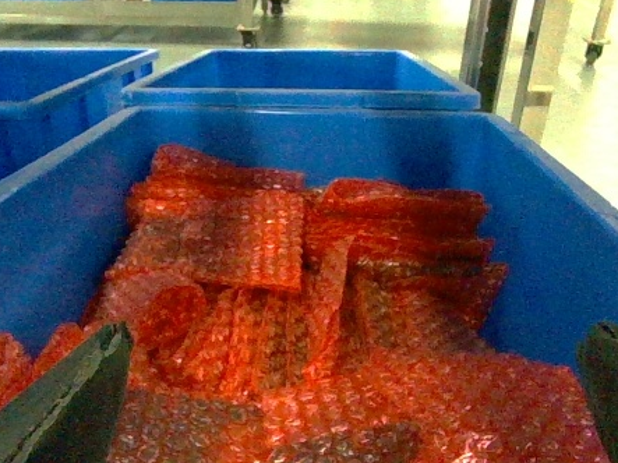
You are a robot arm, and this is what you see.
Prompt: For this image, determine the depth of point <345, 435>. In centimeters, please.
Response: About 24.6 cm.

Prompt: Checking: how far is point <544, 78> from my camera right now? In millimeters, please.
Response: Its depth is about 764 mm.

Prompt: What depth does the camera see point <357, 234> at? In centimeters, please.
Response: Maybe 42.7 cm.

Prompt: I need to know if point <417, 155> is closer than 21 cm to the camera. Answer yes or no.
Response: No

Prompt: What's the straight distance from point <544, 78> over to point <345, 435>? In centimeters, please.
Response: They're about 67.2 cm apart.

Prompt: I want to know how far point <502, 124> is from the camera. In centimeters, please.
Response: Point <502, 124> sits about 48.4 cm away.

